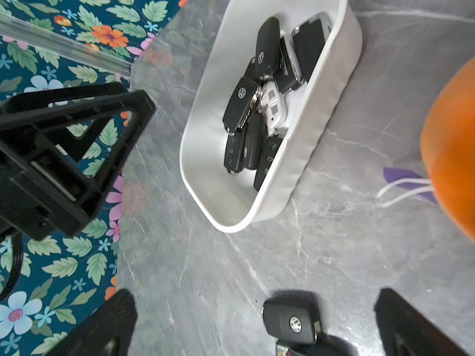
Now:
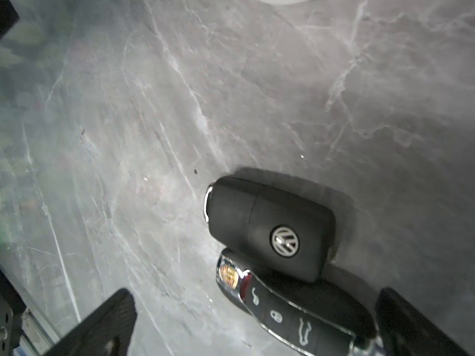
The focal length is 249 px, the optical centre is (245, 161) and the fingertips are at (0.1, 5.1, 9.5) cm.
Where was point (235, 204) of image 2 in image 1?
[273, 312]
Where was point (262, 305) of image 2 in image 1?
out of view
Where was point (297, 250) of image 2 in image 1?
[301, 327]
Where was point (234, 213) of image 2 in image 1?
[273, 317]
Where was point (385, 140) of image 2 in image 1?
[322, 263]
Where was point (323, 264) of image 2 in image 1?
[314, 330]
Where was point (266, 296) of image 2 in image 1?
out of view
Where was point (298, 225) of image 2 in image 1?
[298, 313]
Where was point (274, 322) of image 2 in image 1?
out of view
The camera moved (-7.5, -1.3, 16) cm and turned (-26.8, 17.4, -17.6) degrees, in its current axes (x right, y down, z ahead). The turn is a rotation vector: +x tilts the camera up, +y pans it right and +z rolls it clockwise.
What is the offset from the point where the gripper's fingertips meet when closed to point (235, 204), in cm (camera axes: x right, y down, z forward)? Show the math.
Match in image 1: (273, 312)
Lens distortion: small
Corrected for the turn = (273, 312) rotated by (26.8, -17.4, 17.6) degrees = (173, 174)
Shift in x = 173 - 235 = -62 px
Pixels from centre = 173 - 245 = -72 px
Depth = (focal length * move right - pixels from centre * move ahead) / shift = (249 * (-7.5) - (-72) * 16) / (-62) = (-1867.5 - (-1152)) / (-62) = -715.5 / (-62) = 11.5 cm
Right of the camera = (x - centre x) * depth / focal length = (235 - 245) * 11.5 / 249 = -0.5 cm
Down from the camera = (y - centre y) * depth / focal length = (204 - 161) * 11.5 / 249 = 2.0 cm
From the fingertips = (right, down, depth) - fingertips = (-0.5, 2.0, 11.5) - (0.1, 5.1, 9.5) = (-0.6, -3.1, 2.0) cm
Between the fingers? no
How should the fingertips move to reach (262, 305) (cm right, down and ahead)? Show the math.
Match in image 1: out of view, so can't triangulate
Estimated depth ~ 11.1 cm
Right of the camera ~ 0.7 cm
Down from the camera ~ 6.0 cm
From the fingertips = (right, down, depth) - fingertips = (0.7, 6.0, 11.1) - (0.1, 5.1, 9.5) = (0.6, 0.9, 1.6) cm
Between the fingers? maybe
